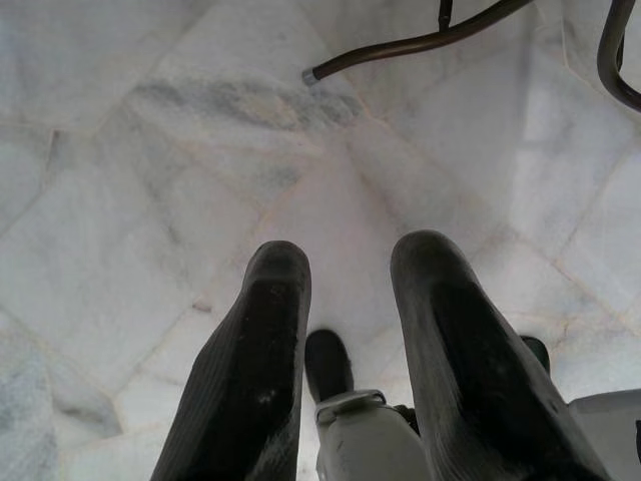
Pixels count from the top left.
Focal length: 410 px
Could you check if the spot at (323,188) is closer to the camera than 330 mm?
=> no
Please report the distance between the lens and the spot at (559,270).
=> 680 mm
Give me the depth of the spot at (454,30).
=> 545 mm
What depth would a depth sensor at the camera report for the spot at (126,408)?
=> 651 mm
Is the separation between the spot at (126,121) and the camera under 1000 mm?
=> yes
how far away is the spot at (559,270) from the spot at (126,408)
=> 748 mm
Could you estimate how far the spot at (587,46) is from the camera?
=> 722 mm
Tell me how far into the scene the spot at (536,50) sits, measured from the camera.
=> 718 mm
